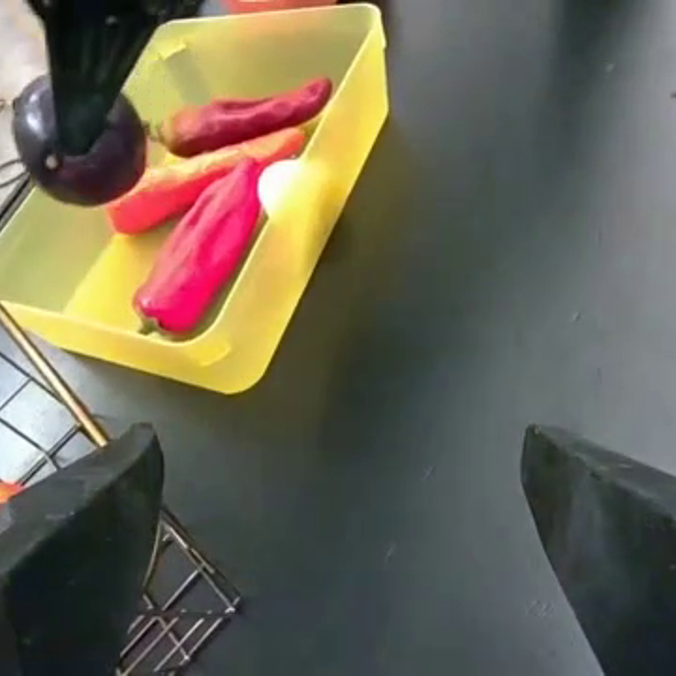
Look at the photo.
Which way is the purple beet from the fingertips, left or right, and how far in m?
Left 0.110 metres.

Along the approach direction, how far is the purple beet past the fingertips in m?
0.209 metres.

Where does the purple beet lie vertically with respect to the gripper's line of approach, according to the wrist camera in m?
Up 0.030 metres.

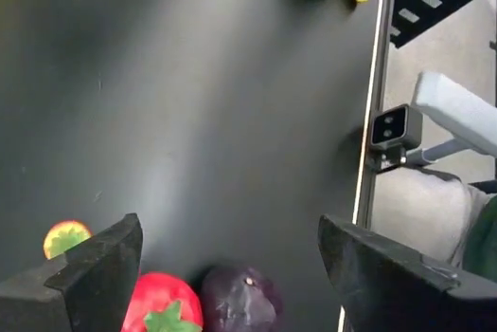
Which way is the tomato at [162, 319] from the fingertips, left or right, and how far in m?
Left 0.038 metres.

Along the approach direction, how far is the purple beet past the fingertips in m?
0.081 metres.

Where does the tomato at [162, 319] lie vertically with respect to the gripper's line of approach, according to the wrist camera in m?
Down 0.102 metres.

